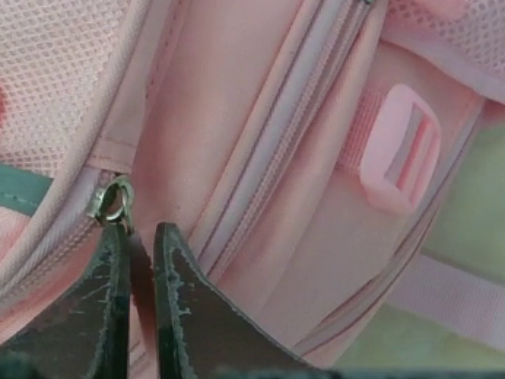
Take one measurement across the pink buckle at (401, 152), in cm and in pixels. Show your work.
Physical size ≈ 3.6 cm
Edges: (382, 207), (421, 97)
Apparent size = √((421 − 382)² + (207 − 97)²) = 117 px
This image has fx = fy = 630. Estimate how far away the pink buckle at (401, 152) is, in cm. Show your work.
Depth = focal length × physical size ÷ apparent size = 630 × 3.6 ÷ 117 = 19.4 cm
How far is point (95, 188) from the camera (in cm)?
14.5
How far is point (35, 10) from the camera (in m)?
0.151
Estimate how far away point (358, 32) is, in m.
0.174
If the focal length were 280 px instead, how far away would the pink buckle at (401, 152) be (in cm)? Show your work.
Depth = focal length × physical size ÷ apparent size = 280 × 3.6 ÷ 117 = 8.6 cm
